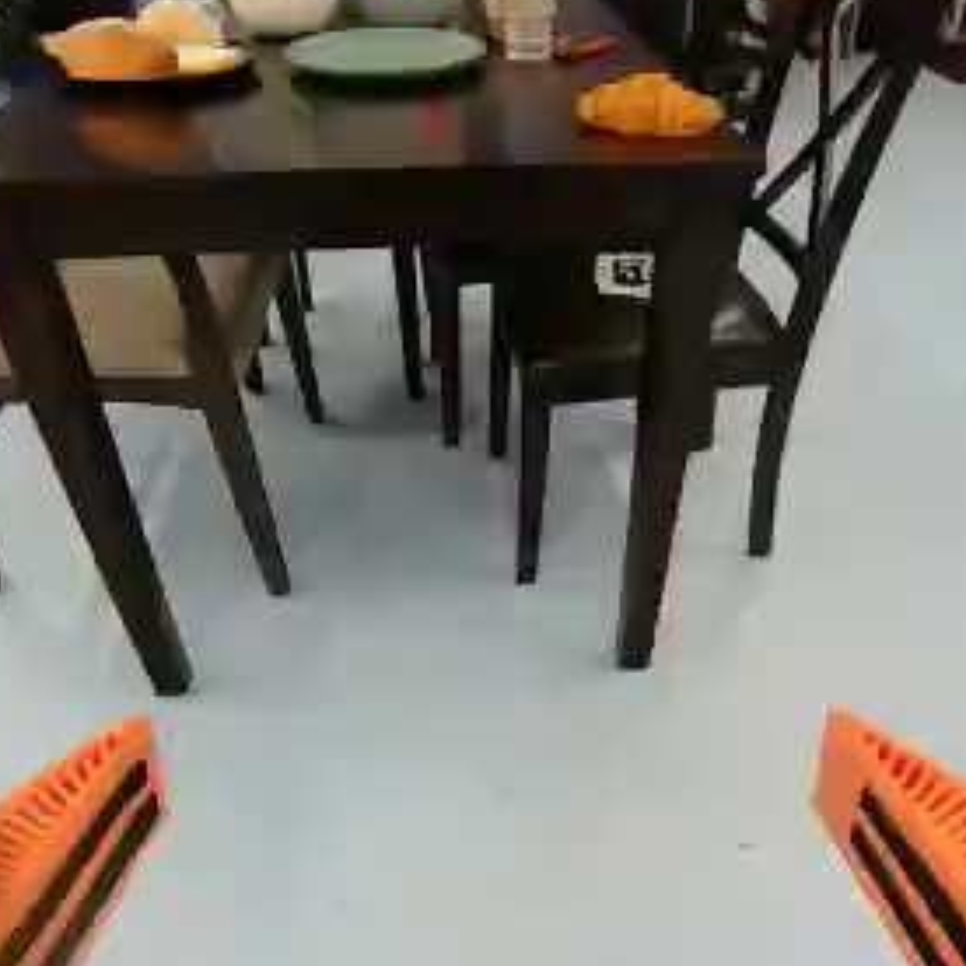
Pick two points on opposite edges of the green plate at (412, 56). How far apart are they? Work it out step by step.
Physical size: about 24.4 cm
Edges: (285, 56), (484, 56)
Size in pixels = 484 - 285 = 199 px
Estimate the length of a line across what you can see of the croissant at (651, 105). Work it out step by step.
Physical size: about 12.9 cm
Edges: (579, 105), (715, 105)
Size in pixels = 715 - 579 = 136 px
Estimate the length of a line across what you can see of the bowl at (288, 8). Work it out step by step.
Physical size: about 14.0 cm
Edges: (229, 8), (334, 8)
Size in pixels = 334 - 229 = 105 px
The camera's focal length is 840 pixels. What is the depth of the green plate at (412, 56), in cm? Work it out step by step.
Distance = focal length * physical size / size in pixels = 840 * 24.4 / 199 = 103.0 cm
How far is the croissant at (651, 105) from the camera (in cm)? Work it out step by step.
Distance = focal length * physical size / size in pixels = 840 * 12.9 / 136 = 79.7 cm
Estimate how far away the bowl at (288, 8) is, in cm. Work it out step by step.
Distance = focal length * physical size / size in pixels = 840 * 14.0 / 105 = 112.0 cm
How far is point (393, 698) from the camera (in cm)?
117.0
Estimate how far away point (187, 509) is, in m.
1.477
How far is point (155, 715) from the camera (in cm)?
115.6
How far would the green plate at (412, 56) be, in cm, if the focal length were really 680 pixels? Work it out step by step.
Distance = focal length * physical size / size in pixels = 680 * 24.4 / 199 = 83.4 cm
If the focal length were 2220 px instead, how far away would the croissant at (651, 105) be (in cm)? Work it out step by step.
Distance = focal length * physical size / size in pixels = 2220 * 12.9 / 136 = 210.6 cm
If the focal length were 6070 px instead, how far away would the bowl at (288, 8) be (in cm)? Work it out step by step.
Distance = focal length * physical size / size in pixels = 6070 * 14.0 / 105 = 809.3 cm
